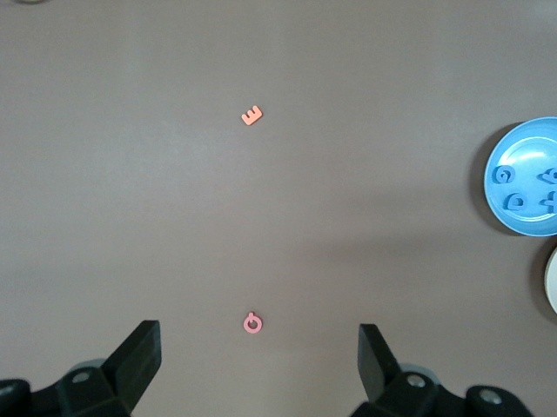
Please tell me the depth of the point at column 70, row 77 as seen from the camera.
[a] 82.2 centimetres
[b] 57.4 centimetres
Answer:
b
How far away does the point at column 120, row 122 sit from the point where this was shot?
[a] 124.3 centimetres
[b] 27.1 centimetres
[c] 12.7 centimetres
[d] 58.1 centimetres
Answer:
d
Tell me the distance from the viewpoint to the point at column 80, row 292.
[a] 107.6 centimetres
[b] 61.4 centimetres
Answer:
b
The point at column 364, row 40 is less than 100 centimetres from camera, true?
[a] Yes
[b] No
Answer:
a
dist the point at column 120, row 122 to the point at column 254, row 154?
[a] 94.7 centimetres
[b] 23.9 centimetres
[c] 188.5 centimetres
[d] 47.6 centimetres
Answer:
b
